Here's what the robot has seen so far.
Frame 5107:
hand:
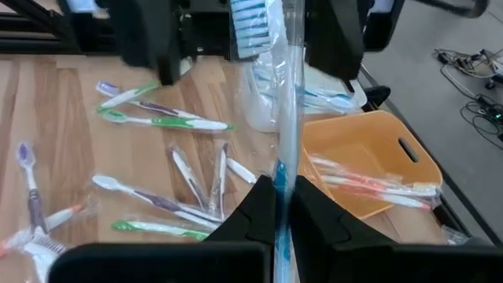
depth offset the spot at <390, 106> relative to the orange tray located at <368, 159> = 174.3 cm
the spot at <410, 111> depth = 221.5 cm
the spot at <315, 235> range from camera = 6.8 cm
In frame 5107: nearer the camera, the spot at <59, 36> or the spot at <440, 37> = the spot at <59, 36>
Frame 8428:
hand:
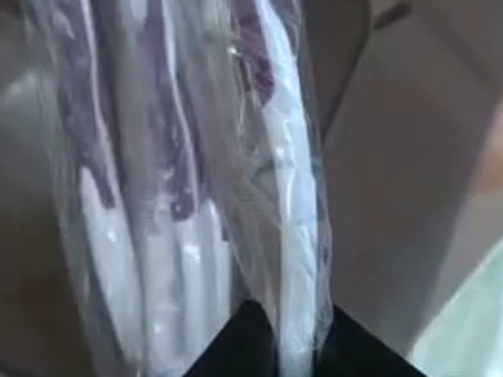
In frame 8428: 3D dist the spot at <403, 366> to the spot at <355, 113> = 15.7 cm
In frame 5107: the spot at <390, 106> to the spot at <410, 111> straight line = 16.4 cm
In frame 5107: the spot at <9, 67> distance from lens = 40.4 cm
